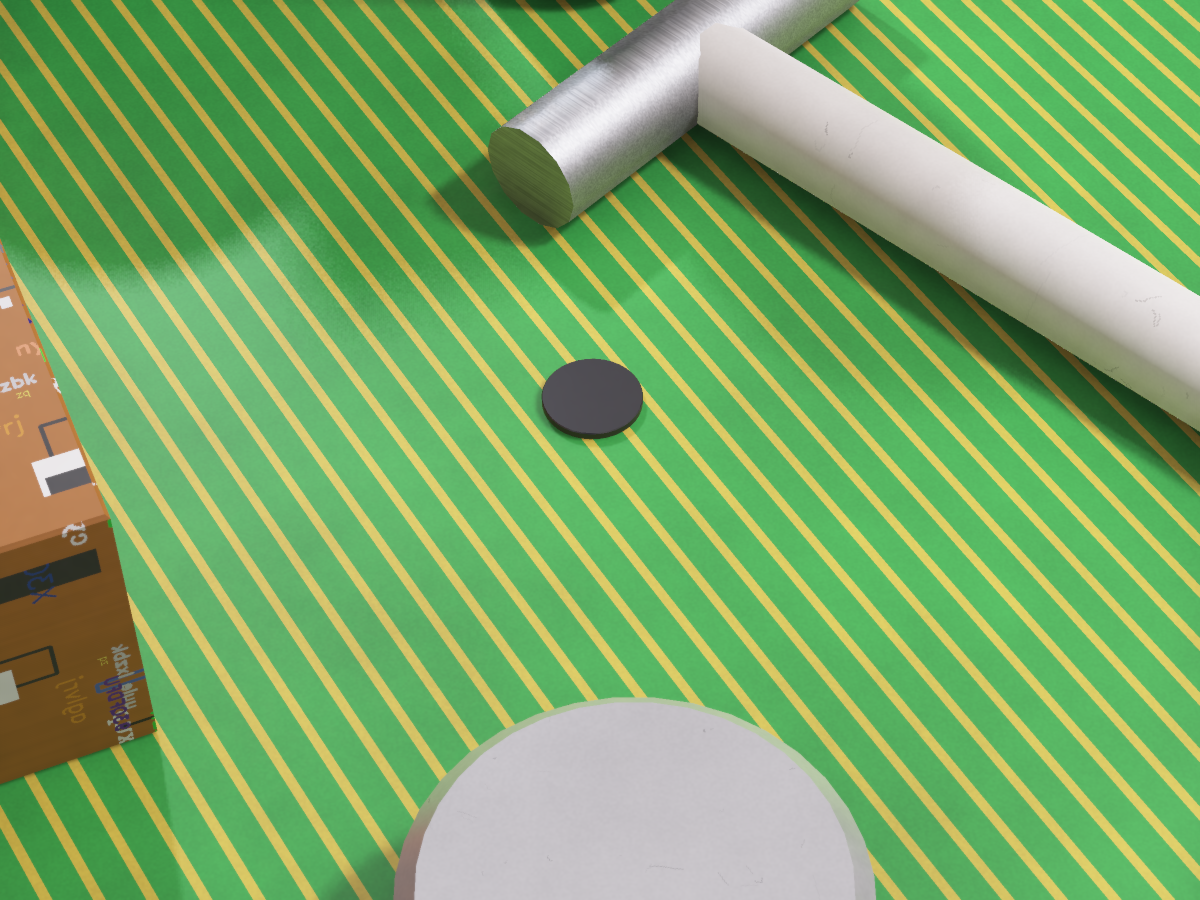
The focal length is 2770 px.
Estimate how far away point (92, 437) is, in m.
0.597
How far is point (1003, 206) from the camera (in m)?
0.606
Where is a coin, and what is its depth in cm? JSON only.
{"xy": [592, 398], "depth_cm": 60.1}
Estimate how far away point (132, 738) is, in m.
0.545
